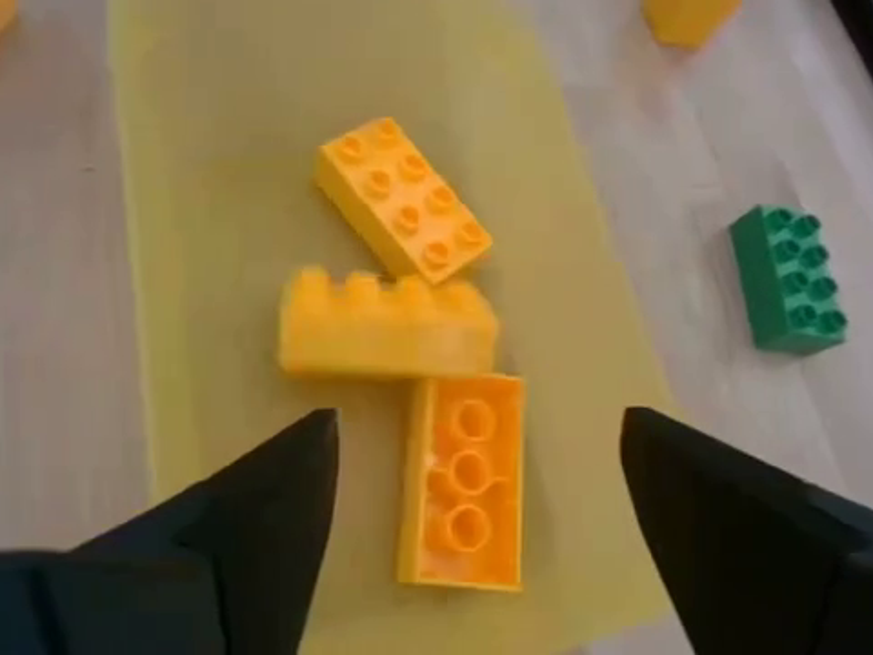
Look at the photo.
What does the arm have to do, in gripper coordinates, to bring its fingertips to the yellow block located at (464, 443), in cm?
0.2 to the right, 3.6 down and 5.4 forward
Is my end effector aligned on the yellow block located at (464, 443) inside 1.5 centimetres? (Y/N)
N
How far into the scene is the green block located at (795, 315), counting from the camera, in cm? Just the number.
23.8
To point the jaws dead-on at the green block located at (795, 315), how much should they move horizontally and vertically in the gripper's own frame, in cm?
14.3 to the right and 2.2 down
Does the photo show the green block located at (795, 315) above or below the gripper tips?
above
